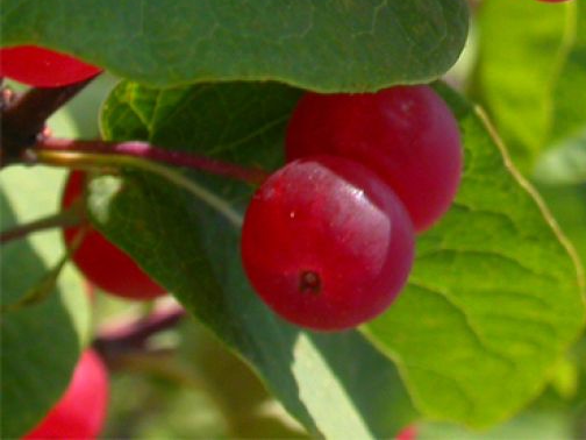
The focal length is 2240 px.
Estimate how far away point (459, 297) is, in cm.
11.7
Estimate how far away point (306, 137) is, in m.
0.10
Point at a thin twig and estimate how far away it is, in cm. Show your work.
Location: (136, 154)
Edges: (36, 147), (266, 172)
Apparent size = √((266 - 36)² + (172 - 147)²) = 231 px
Physical size ≈ 1.1 cm
Distance from the camera = focal length · physical size / apparent size = 2240 · 1.1 / 231 = 10.7 cm
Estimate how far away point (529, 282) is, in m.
0.12
